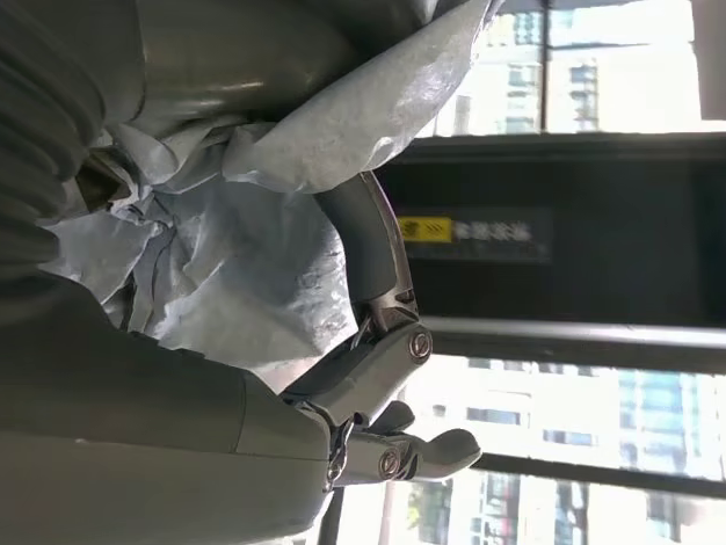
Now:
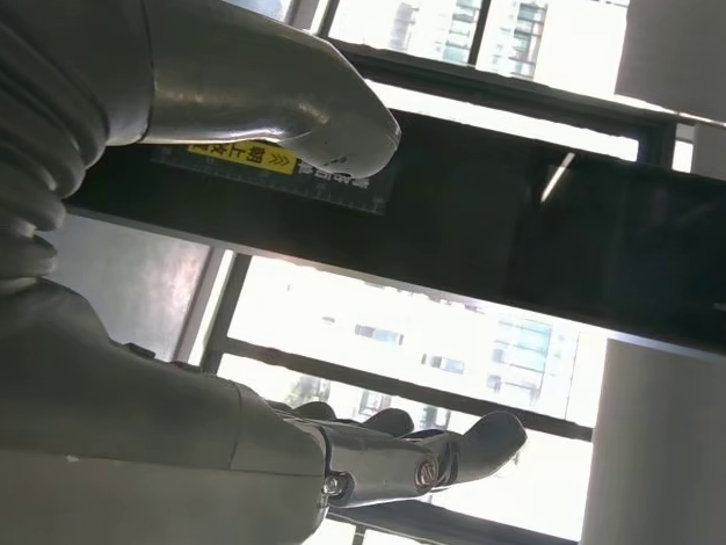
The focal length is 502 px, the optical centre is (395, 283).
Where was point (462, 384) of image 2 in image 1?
[594, 456]
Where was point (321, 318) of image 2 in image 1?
[431, 407]
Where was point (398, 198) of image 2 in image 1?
[558, 244]
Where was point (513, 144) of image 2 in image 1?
[665, 171]
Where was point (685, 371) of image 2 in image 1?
out of view
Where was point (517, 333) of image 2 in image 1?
[642, 393]
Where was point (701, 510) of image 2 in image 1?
out of view
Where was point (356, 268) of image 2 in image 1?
[531, 319]
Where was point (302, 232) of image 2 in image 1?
[468, 293]
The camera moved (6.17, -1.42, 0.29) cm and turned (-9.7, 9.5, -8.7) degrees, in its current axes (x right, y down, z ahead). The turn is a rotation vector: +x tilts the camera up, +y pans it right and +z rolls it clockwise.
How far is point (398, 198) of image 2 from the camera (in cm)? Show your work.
Match in image 1: (558, 244)
Lens distortion: small
With the camera's turn undone = (558, 244) rotated by (9.7, -9.5, 8.7) degrees = (483, 179)
Disparity in x = 483 - 398 = 85 px
Pixels from centre = 483 - 395 = 88 px
Depth = (focal length · move right - pixels from centre · move ahead) / disparity = (502 · 6.17 - 88 · 0.29) / 85 = (3097.34 - 25.52) / 85 = 3071.82 / 85 = 36.1 cm
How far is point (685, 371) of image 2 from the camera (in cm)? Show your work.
Match in image 1: out of view, so can't triangulate
Depth by eye ≈ 146.8 cm
